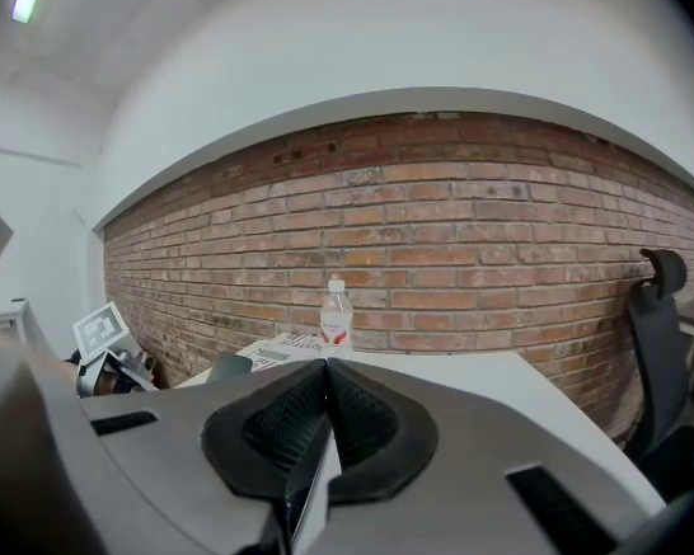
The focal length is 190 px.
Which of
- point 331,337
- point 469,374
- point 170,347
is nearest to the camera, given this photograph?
point 331,337

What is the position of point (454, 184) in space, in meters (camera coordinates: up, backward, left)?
(0.248, -0.465, -0.299)

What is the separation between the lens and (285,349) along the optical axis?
0.485m

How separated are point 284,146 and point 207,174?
396 millimetres

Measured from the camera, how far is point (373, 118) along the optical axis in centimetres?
48.7

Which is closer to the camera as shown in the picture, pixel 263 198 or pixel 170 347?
pixel 263 198

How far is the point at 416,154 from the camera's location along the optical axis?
47.7 centimetres

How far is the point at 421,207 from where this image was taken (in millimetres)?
490

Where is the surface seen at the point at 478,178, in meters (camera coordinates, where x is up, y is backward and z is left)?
(0.266, -0.448, -0.371)

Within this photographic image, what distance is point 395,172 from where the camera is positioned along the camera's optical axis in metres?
0.494

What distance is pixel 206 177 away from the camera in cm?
64.0

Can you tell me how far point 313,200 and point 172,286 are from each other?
849mm

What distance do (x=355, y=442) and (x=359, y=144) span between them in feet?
2.112

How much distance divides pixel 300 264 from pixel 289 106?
46.3 cm

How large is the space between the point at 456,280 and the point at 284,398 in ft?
1.740

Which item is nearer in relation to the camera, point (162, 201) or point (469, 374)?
point (469, 374)

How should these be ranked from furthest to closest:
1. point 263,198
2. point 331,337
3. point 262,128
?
point 263,198 > point 262,128 > point 331,337

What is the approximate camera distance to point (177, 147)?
1.604 feet

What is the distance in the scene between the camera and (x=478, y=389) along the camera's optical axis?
34.6 cm

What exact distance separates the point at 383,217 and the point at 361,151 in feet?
0.705

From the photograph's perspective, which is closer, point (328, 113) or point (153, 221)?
point (328, 113)

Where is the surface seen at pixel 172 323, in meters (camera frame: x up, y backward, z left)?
(-0.259, -0.769, 0.910)

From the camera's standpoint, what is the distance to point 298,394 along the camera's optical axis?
7.3cm
